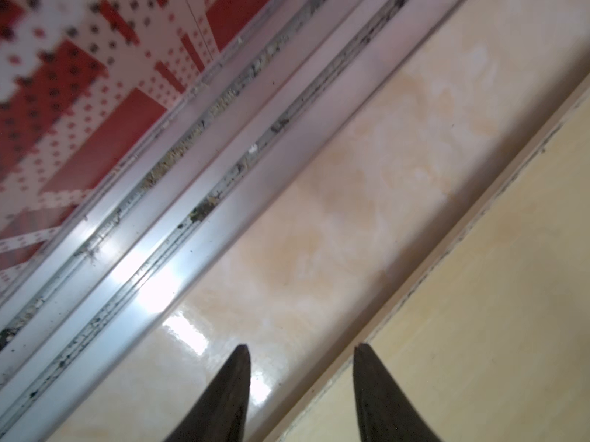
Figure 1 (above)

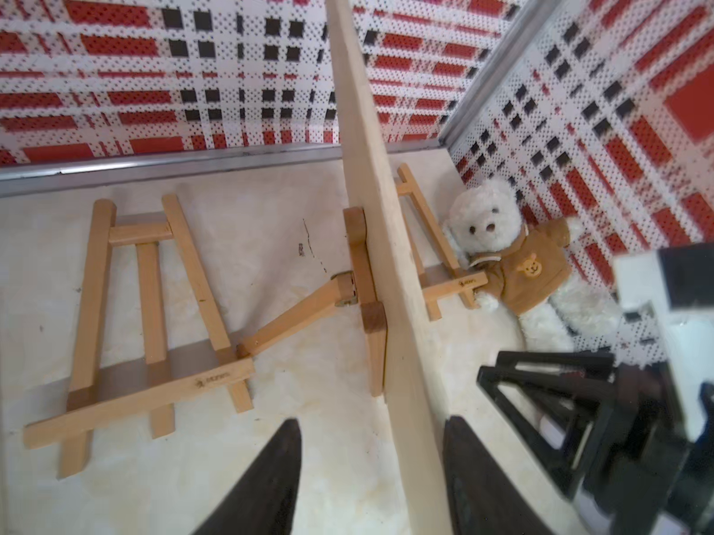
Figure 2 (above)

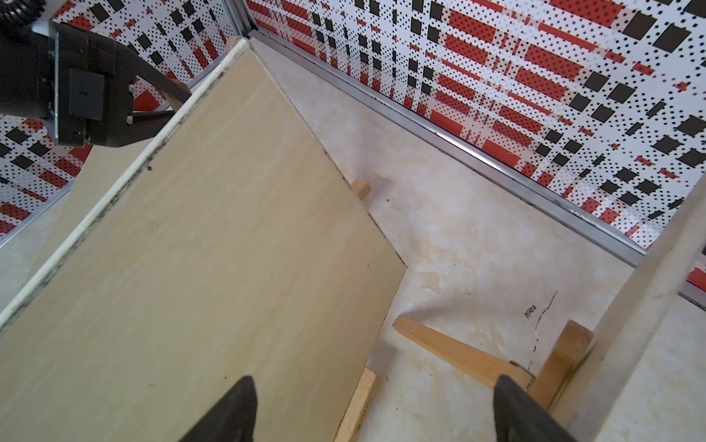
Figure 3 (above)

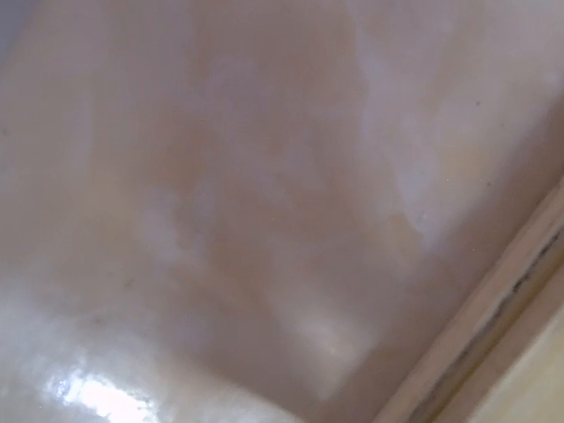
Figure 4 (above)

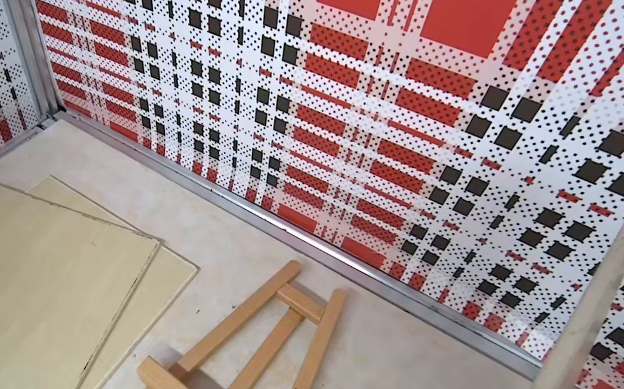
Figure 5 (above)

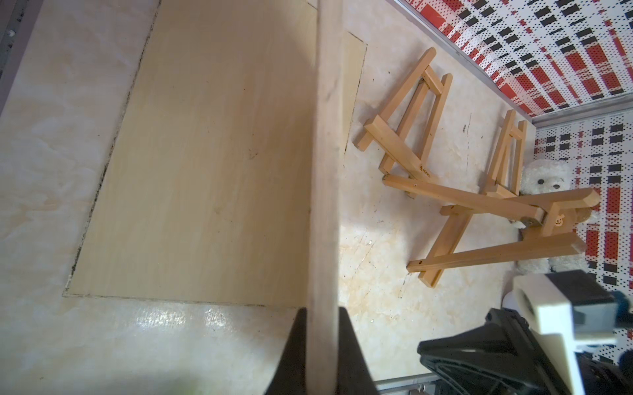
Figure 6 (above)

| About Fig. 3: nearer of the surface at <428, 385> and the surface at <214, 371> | The surface at <214, 371> |
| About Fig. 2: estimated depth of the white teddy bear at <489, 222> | 481 mm |
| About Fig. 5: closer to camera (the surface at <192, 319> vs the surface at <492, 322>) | The surface at <192, 319> |
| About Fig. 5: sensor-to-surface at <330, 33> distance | 519 mm |
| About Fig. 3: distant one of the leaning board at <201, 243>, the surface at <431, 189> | The surface at <431, 189> |
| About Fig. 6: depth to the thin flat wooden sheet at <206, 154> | 300 mm |
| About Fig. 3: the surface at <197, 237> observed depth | 178 mm |
